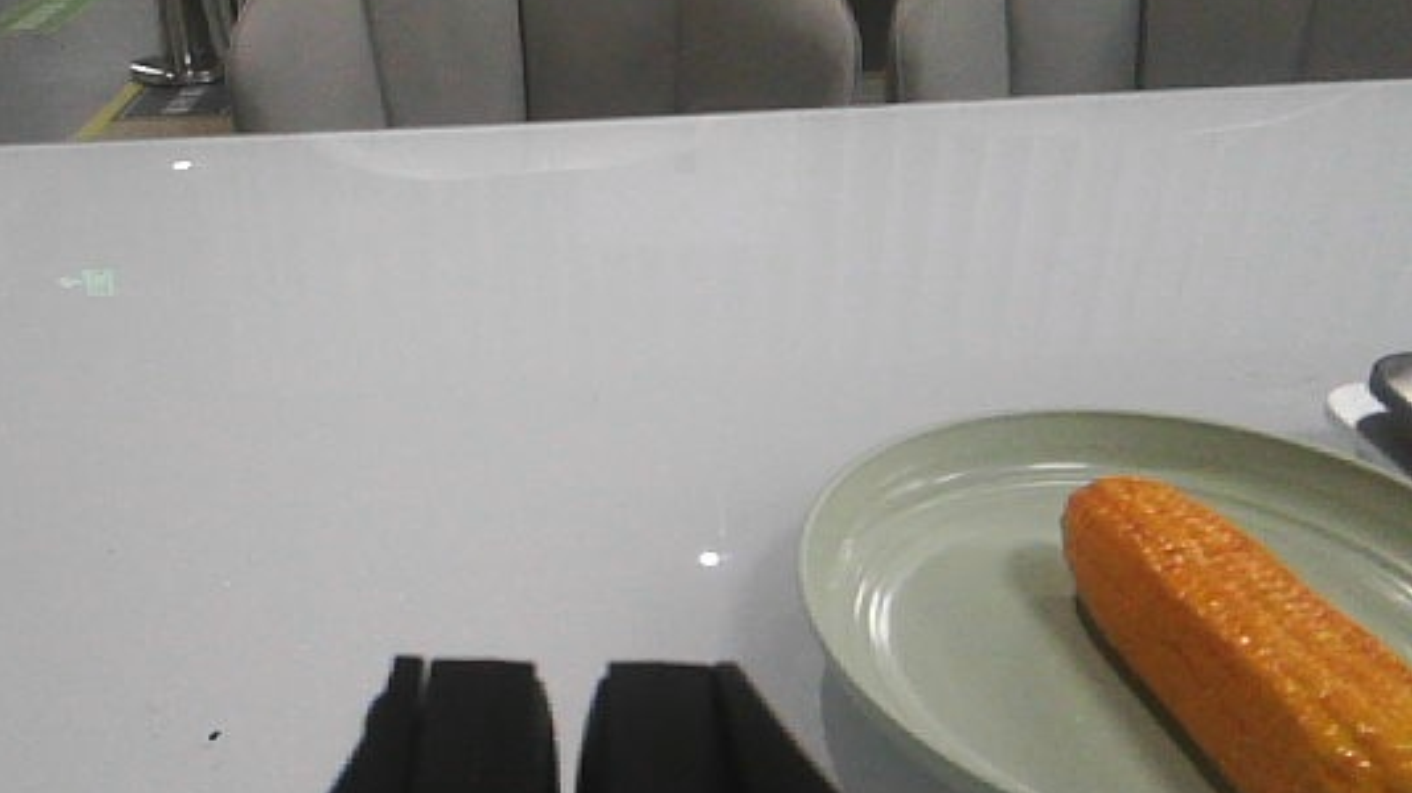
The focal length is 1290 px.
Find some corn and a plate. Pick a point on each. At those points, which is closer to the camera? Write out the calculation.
Corn: pixel (1289, 693), depth ≈ 28.8 cm
Plate: pixel (934, 574), depth ≈ 38.8 cm
Compare the depths: 28.8 < 38.8
Answer: corn
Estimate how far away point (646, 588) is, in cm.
40.6
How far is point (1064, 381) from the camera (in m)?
0.515
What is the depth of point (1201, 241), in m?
0.631
